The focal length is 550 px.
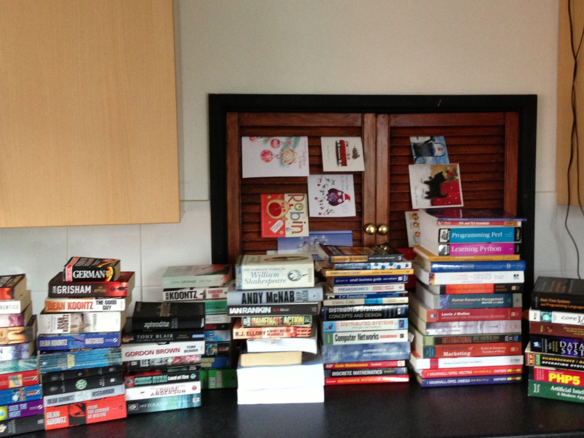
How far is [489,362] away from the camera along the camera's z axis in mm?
1581

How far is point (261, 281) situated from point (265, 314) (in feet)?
0.29

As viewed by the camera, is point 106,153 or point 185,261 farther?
point 185,261

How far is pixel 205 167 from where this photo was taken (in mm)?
1746

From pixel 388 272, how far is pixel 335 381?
1.16 feet

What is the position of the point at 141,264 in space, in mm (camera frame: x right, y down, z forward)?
(-474, 143, 1762)

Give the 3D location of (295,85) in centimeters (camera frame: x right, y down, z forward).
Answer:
(1, -42, 173)

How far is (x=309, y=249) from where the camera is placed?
1.79 meters

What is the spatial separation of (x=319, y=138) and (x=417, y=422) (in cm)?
90

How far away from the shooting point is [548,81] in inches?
70.0

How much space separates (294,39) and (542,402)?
1.28m

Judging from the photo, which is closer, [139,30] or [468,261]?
[139,30]

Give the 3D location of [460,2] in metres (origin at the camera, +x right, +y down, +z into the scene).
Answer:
(0.54, -0.70, 1.73)

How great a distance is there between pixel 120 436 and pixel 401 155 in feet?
3.79

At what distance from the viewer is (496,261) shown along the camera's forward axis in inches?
61.9

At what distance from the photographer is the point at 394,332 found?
158cm

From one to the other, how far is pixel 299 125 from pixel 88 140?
665mm

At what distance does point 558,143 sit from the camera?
179 cm

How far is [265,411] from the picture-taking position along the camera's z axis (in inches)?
57.1

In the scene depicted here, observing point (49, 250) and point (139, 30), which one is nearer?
point (139, 30)

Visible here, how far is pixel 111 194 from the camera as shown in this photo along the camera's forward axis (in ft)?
4.46
